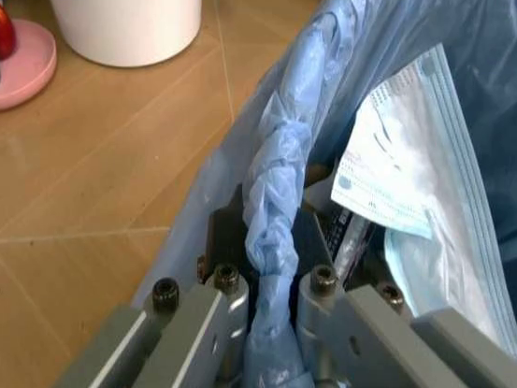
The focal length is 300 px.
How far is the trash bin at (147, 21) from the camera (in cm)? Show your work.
Physical size ≈ 30.6 cm
Endpoints: (58, 21), (199, 21)
Apparent size = 199 - 58 = 141 px
Depth = focal length × physical size / apparent size = 300 × 30.6 / 141 = 65.1 cm
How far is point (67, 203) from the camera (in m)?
0.502
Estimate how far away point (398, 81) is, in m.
0.173
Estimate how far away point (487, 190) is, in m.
0.190
